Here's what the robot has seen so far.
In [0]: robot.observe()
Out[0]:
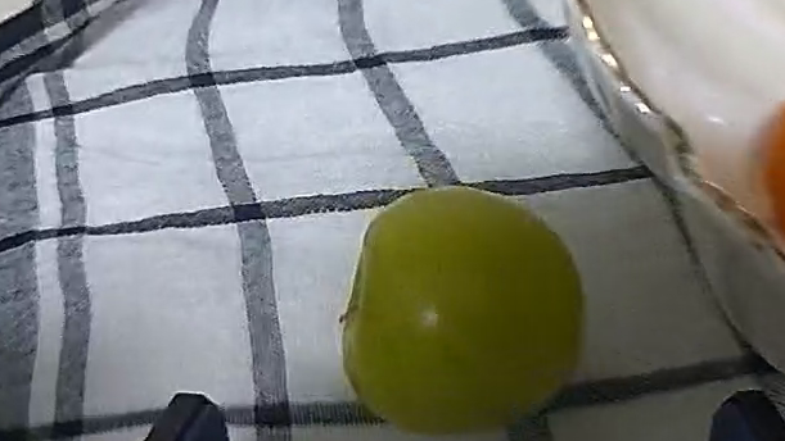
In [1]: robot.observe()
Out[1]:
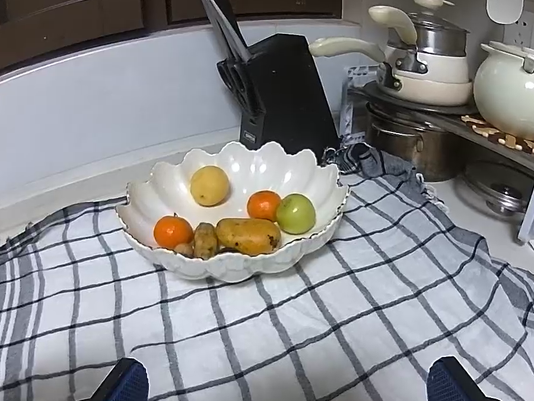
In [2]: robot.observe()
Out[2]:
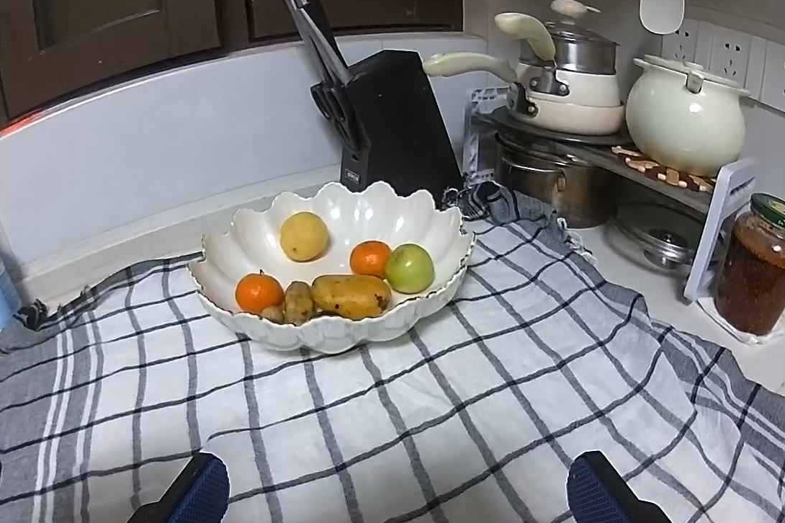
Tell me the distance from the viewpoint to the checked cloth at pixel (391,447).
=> 31.9 cm
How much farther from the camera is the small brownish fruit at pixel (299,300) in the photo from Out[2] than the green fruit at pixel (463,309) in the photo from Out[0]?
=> 27.3 cm
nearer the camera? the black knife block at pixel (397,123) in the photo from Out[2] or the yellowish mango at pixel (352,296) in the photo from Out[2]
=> the yellowish mango
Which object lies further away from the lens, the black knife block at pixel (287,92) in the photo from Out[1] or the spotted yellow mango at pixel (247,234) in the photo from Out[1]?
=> the black knife block
